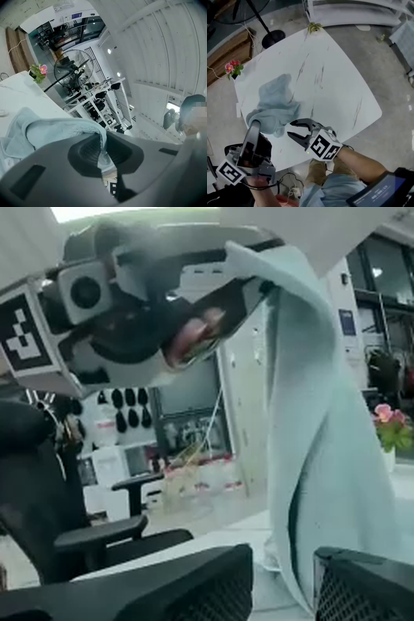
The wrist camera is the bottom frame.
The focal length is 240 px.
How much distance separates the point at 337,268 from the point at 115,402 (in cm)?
405.8

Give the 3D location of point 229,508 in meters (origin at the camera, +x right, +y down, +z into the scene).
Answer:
(0.205, 0.993, 2.390)

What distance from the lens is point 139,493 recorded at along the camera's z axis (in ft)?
3.626

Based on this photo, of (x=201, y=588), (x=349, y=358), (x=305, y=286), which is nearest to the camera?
(x=201, y=588)

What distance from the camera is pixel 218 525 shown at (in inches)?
82.07

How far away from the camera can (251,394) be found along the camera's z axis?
2667mm

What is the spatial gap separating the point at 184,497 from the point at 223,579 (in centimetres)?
276.0

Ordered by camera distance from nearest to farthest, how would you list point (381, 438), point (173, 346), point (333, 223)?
1. point (173, 346)
2. point (381, 438)
3. point (333, 223)

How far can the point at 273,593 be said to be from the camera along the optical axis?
19.3 cm

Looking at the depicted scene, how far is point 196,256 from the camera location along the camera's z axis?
0.413 feet

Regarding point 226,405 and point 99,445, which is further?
point 226,405

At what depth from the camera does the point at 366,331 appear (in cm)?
370.5

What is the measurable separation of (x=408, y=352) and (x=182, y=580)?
5617mm

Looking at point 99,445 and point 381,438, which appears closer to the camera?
point 381,438

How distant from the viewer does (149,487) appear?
9.367ft

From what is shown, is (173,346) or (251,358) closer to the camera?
(173,346)

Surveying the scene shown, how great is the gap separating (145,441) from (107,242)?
329.8 cm

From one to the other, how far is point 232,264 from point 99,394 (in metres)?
3.484

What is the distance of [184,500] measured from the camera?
8.765ft

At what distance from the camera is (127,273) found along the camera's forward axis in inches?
4.87

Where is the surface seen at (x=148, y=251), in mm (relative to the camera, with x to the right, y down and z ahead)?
(-36, -87, 121)

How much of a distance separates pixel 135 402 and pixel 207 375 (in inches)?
40.87

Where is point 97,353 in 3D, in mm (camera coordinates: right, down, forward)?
(-60, -33, 132)
